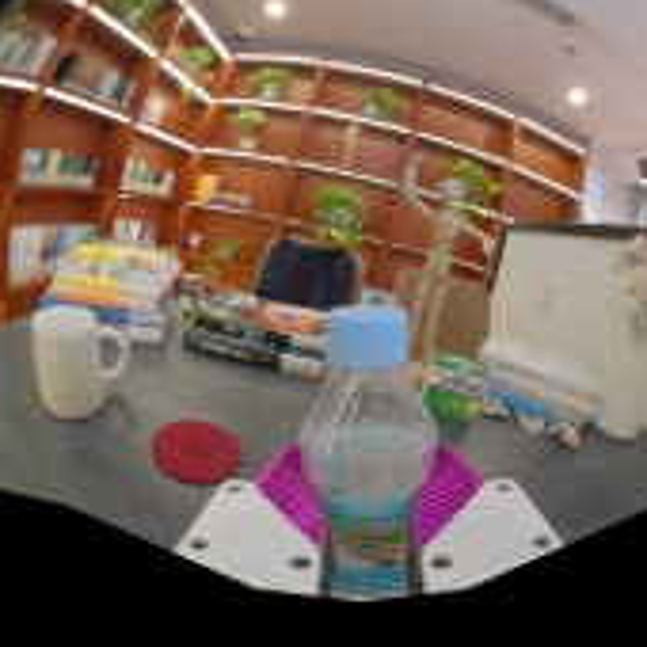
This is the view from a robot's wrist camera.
ok so the bottle seen at (367, 447) and the spot at (454, 291), which one is further away from the camera in this shot
A. the bottle seen at (367, 447) B. the spot at (454, 291)
B.
ok so the spot at (519, 222) and the books seen at (108, 272), which one is further away from the camera in this shot
A. the spot at (519, 222) B. the books seen at (108, 272)
A.
ok so the spot at (599, 378) and the spot at (203, 344), which one is further away from the camera in this shot
A. the spot at (203, 344) B. the spot at (599, 378)
B.
